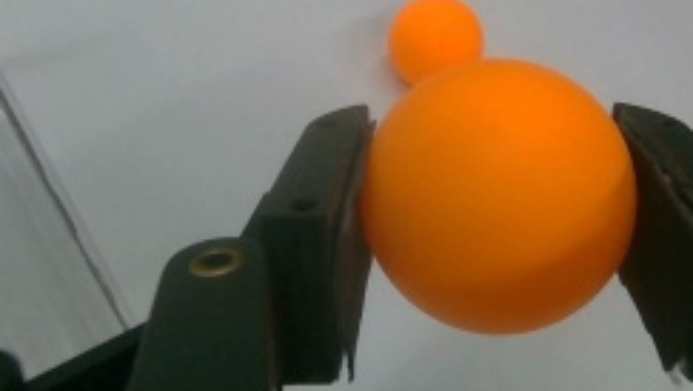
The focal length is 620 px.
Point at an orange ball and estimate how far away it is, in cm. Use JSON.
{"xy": [500, 184], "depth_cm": 6.7}
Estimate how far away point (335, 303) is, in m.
0.071
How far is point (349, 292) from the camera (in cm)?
7.8
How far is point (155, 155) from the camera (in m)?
0.218
